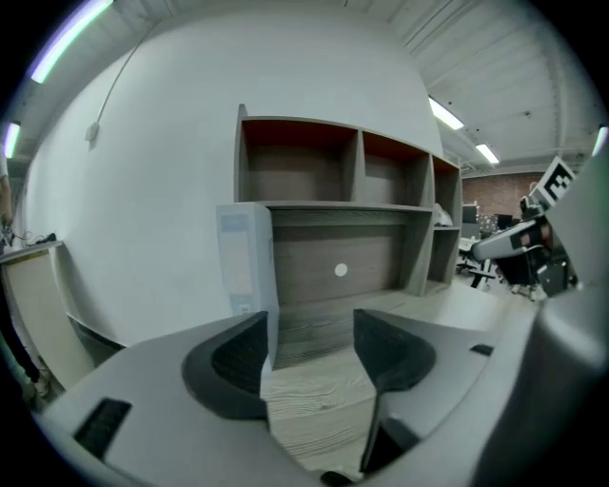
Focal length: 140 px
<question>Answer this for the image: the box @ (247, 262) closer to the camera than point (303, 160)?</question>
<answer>yes</answer>
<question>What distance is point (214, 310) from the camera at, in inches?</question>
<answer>17.9</answer>
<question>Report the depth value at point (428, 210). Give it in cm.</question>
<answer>40.4</answer>
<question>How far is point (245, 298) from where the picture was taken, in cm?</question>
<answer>20.1</answer>
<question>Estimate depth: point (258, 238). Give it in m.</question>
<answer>0.206</answer>
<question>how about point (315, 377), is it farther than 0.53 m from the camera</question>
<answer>no</answer>
